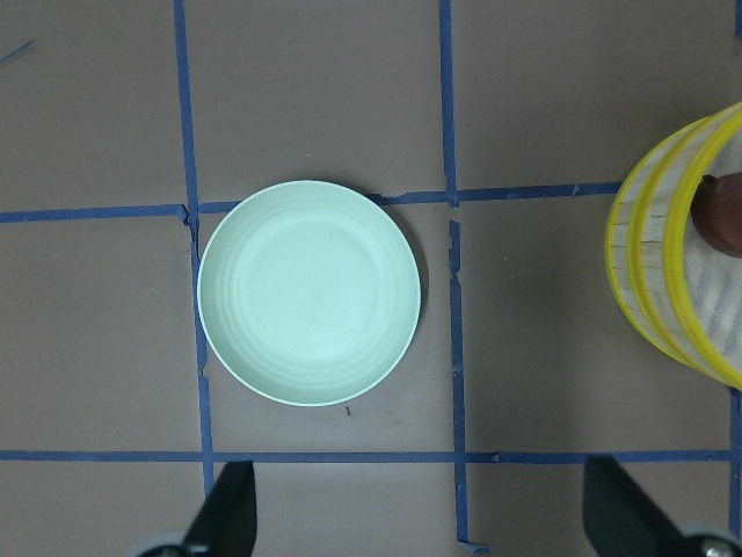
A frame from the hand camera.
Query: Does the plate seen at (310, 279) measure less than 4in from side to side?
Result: No.
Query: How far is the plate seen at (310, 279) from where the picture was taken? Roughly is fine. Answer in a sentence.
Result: Seen from the camera, the plate seen at (310, 279) lies at a depth of 50cm.
